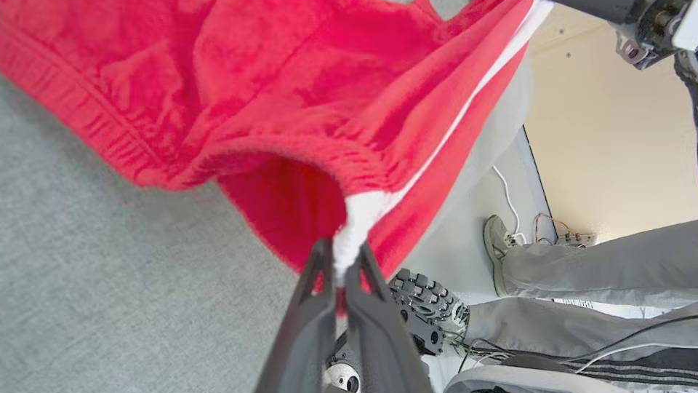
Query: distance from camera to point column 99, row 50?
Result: roughly 13.8 cm
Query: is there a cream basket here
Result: nope
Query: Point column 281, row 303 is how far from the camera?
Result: roughly 20.3 cm
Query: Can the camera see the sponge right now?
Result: nope
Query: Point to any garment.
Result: column 215, row 52
